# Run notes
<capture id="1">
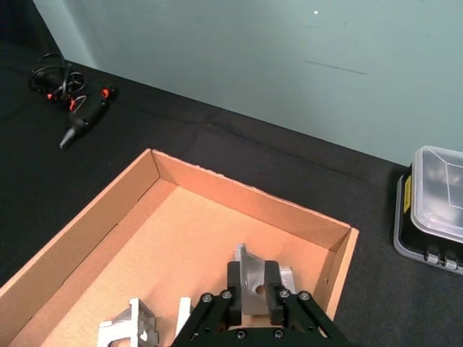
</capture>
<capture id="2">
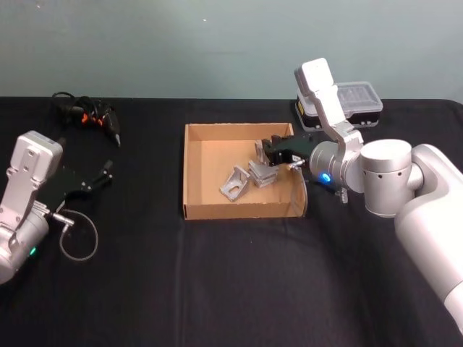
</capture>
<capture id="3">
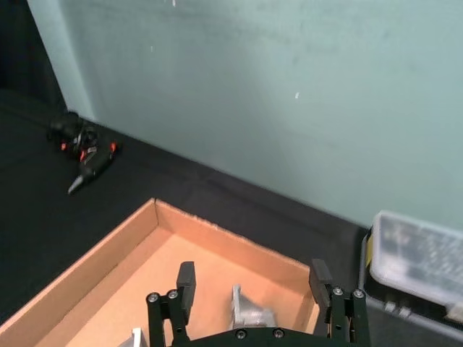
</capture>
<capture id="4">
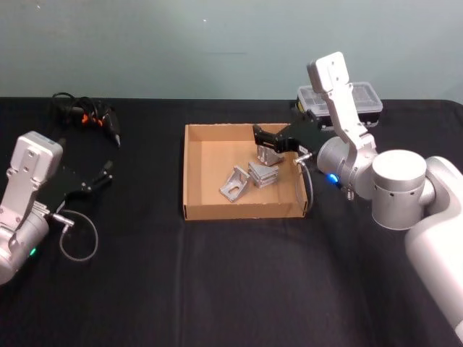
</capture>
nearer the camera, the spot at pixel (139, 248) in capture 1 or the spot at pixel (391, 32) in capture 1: the spot at pixel (139, 248) in capture 1
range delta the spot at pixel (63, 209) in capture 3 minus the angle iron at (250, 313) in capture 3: 12 cm
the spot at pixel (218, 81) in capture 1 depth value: 72 cm
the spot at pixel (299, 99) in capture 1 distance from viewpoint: 63 cm
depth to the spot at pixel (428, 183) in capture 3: 55 cm
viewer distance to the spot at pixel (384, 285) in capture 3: 26 cm
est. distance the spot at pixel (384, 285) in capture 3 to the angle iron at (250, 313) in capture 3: 13 cm
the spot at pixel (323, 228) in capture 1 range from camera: 23 cm
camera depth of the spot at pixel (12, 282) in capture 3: 28 cm
